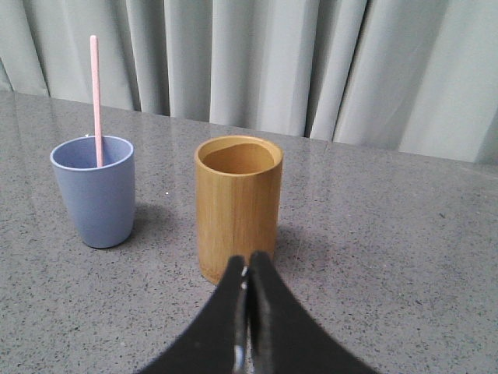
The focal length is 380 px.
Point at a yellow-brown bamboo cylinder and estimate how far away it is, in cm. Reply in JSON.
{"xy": [237, 167], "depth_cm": 38.9}
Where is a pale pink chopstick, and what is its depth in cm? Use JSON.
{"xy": [94, 42], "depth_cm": 41.3}
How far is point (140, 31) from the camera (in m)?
0.709
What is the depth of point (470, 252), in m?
0.440
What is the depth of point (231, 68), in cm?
69.5
